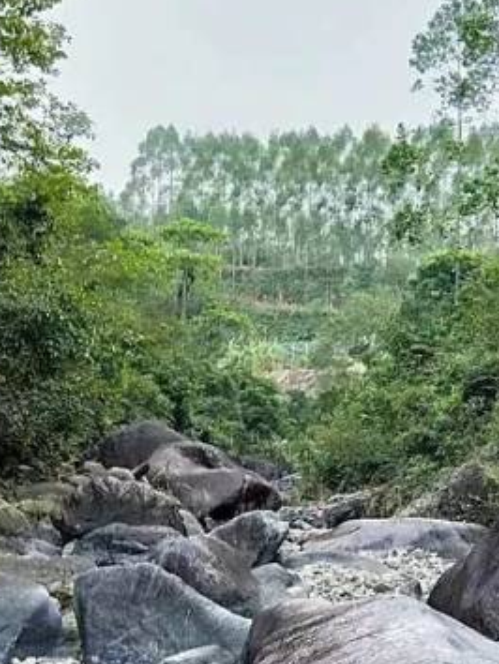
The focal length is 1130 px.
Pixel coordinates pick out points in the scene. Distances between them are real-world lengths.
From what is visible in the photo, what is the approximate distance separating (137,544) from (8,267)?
4390 millimetres

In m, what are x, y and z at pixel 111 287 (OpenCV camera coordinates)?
(-2.91, -0.92, 24.56)

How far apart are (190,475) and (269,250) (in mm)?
58925

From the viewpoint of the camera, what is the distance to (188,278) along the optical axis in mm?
40114

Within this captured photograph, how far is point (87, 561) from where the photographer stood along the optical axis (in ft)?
39.5

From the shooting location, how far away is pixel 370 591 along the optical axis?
30.9ft

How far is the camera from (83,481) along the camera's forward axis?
1571cm

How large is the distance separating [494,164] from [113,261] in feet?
46.3

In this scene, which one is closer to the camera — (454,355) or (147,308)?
(454,355)

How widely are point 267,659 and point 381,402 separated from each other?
16.5 meters

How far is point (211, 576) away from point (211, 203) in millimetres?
70233

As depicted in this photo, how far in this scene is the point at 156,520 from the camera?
14.6 m

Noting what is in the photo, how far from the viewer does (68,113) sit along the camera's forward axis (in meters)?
21.1

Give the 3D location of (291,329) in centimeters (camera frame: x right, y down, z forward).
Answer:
(239, -12, 6316)

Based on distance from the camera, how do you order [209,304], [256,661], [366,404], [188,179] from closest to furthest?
[256,661], [366,404], [209,304], [188,179]

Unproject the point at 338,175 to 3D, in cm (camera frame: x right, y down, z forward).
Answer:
(541, -938, 6861)

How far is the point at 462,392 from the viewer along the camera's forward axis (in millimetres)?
17928

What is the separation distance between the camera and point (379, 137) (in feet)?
220

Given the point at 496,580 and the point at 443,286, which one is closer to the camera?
the point at 496,580

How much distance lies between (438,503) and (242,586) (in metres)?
4.80

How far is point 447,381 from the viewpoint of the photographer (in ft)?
63.2

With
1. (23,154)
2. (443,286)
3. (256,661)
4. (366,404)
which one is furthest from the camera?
(443,286)

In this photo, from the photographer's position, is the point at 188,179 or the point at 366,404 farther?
the point at 188,179
